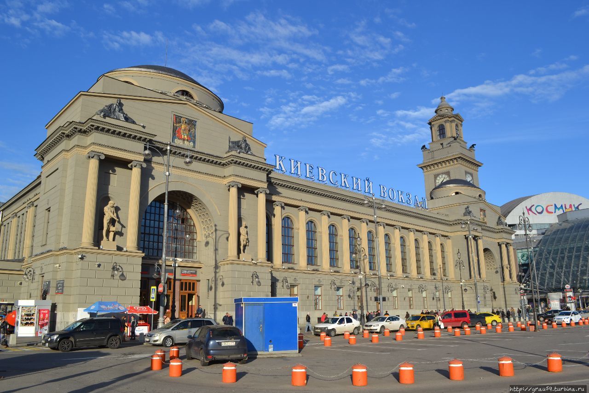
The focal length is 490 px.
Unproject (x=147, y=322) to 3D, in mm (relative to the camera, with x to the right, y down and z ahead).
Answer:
(-10486, 8964, 34531)

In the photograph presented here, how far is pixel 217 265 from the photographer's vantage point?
40.3m

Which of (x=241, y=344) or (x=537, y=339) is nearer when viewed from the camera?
(x=241, y=344)

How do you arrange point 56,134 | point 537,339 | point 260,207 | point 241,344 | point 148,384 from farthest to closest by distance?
point 260,207
point 56,134
point 537,339
point 241,344
point 148,384

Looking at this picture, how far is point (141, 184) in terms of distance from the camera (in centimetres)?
3678

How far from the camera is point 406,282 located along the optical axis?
62250mm

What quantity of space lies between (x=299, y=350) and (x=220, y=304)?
15535 mm

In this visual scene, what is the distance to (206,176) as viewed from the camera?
41125 millimetres

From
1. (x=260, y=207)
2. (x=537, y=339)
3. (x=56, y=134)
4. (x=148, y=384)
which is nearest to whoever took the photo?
(x=148, y=384)

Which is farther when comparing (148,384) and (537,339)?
(537,339)

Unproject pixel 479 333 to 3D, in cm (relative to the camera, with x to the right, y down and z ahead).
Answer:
(1457, 1082, 3831)

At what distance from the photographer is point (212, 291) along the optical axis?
4009 centimetres

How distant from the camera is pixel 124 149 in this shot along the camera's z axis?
116 ft

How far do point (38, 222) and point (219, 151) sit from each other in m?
15.6

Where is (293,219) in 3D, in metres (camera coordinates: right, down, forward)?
(-0.12, 2.46, 50.84)

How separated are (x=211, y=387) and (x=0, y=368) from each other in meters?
9.05

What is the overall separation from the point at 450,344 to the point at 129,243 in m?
22.3

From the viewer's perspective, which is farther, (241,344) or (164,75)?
(164,75)

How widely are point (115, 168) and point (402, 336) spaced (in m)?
23.8

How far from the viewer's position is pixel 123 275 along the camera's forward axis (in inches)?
1314

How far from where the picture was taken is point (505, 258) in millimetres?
78500

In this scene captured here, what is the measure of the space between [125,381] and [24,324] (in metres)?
20.4

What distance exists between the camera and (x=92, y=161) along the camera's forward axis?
33844 millimetres
